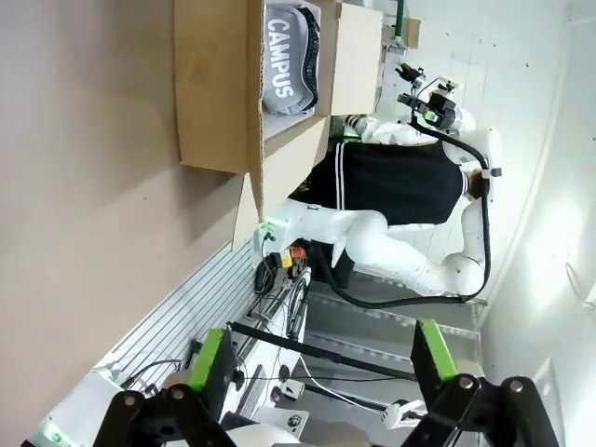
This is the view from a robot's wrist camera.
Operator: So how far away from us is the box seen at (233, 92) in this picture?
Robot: Seen from the camera, the box seen at (233, 92) lies at a depth of 0.34 metres.
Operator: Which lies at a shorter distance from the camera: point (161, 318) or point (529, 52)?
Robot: Between point (529, 52) and point (161, 318), the nearer to the camera turns out to be point (161, 318).
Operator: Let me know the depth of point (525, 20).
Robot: The camera depth at point (525, 20) is 2.10 metres.
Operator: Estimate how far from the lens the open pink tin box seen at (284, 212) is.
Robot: No open pink tin box in view, so I can't say.
